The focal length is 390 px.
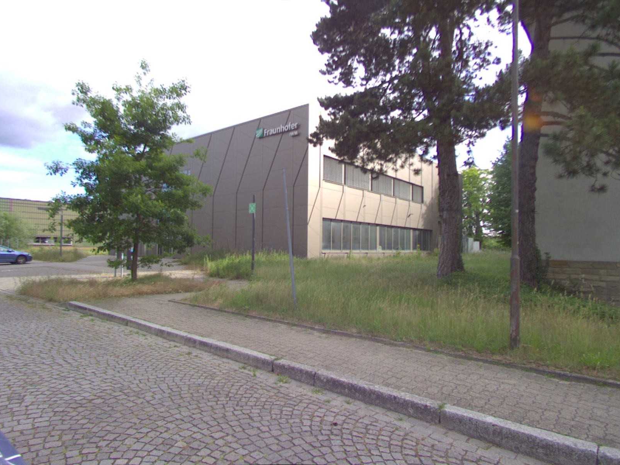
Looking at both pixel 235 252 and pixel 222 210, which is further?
pixel 222 210

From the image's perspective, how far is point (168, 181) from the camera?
13.4 meters

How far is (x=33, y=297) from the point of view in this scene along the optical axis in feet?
36.8

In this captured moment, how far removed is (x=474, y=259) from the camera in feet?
95.2

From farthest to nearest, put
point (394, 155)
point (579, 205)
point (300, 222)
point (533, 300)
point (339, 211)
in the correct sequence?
1. point (339, 211)
2. point (300, 222)
3. point (579, 205)
4. point (394, 155)
5. point (533, 300)

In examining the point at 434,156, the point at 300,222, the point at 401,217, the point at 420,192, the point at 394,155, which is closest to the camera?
the point at 434,156

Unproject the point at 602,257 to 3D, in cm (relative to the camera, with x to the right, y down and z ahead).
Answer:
(1087, 91, 1506)

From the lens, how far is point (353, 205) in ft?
92.1

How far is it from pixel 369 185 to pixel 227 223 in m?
11.3

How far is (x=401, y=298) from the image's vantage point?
8.04 metres

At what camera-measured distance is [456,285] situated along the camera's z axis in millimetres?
11921

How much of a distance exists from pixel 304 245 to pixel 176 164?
12950 millimetres

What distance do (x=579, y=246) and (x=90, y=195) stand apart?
57.8 feet

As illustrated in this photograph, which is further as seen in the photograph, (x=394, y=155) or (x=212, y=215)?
(x=212, y=215)

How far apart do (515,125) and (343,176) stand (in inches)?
878

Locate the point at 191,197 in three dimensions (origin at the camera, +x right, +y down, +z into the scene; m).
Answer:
(-3.87, -1.11, 12.41)

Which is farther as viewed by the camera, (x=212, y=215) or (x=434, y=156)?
(x=212, y=215)

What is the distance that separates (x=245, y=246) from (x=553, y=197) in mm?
18198

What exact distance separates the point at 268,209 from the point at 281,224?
1635 millimetres

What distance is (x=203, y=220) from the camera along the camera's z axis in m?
30.1

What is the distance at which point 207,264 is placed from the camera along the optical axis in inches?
818

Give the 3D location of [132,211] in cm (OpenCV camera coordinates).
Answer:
(-515, -58, 1092)

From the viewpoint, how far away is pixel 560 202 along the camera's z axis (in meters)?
15.9
